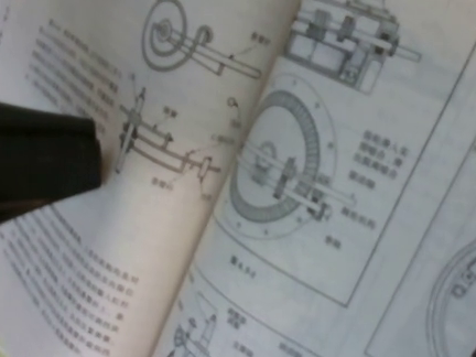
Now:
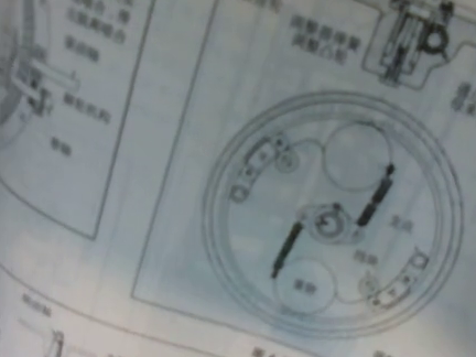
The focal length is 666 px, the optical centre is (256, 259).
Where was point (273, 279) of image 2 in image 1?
out of view
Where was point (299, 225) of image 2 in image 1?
out of view
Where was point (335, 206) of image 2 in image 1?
out of view
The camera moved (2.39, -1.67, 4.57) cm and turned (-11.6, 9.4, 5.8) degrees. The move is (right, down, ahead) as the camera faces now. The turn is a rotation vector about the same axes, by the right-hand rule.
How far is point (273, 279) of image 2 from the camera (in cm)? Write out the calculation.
In image 1: out of view, so can't triangulate
Depth by eye ≈ 13.7 cm
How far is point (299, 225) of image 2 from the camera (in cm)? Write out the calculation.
In image 1: out of view, so can't triangulate
Depth by eye ≈ 13.2 cm
